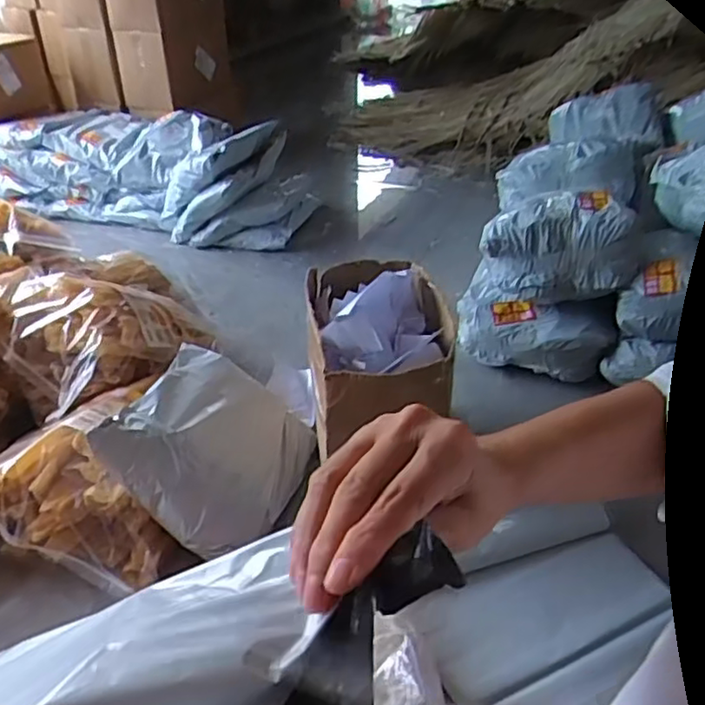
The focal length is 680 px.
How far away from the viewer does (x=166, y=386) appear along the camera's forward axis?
1091 millimetres

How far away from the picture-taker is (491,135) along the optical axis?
251.7 centimetres

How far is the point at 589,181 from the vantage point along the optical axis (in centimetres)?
152.0

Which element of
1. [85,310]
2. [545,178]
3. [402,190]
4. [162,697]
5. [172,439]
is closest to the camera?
[162,697]

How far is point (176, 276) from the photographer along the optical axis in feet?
6.211

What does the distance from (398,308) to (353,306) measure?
10.4cm

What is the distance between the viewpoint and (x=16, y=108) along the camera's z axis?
2301 mm

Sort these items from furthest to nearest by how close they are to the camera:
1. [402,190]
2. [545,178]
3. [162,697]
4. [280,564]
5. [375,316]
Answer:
1. [402,190]
2. [545,178]
3. [375,316]
4. [280,564]
5. [162,697]

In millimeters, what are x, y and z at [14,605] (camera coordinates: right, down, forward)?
(-515, 385, 1031)

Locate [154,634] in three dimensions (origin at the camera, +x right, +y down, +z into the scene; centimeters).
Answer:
(-7.9, 11.3, 27.1)

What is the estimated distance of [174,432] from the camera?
3.286ft

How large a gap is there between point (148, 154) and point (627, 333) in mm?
1456

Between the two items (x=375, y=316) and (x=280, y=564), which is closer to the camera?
(x=280, y=564)

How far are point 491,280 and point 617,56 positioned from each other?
1409mm

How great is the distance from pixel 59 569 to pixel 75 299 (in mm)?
484

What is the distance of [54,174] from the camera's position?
209.0 centimetres

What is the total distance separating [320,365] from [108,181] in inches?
53.42

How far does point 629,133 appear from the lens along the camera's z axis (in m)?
1.812

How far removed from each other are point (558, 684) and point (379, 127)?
2.379 metres

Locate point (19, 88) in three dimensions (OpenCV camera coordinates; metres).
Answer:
(-1.121, -0.890, 2.281)

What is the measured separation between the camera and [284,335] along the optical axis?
1585 mm

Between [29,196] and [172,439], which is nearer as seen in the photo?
[172,439]

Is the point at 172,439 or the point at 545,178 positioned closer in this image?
the point at 172,439
